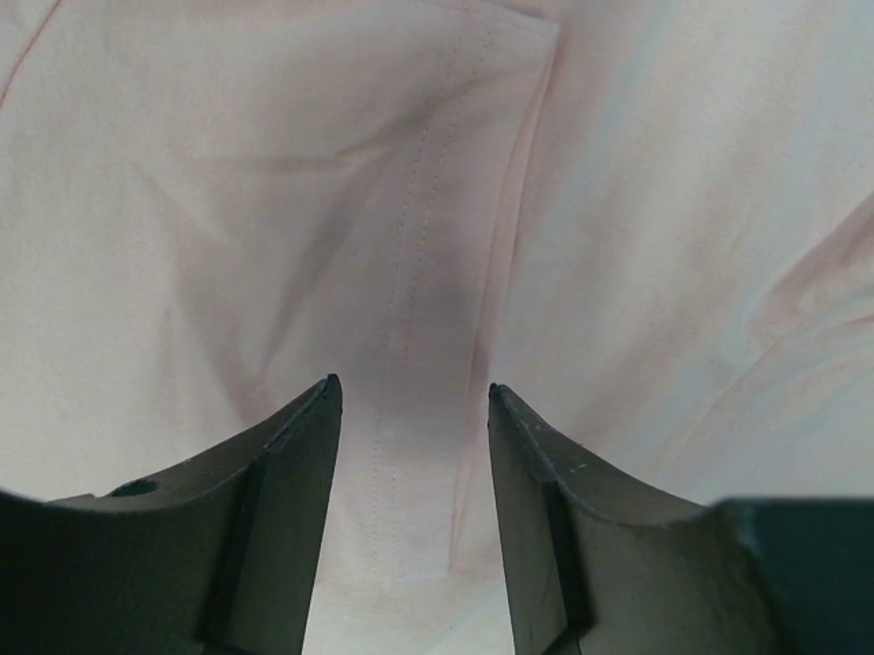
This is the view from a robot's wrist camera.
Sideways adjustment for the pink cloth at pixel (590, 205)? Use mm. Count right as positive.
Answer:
51
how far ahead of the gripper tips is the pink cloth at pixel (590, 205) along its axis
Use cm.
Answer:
4.7
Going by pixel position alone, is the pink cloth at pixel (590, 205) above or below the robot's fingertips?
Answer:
above
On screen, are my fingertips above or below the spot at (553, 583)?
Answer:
above
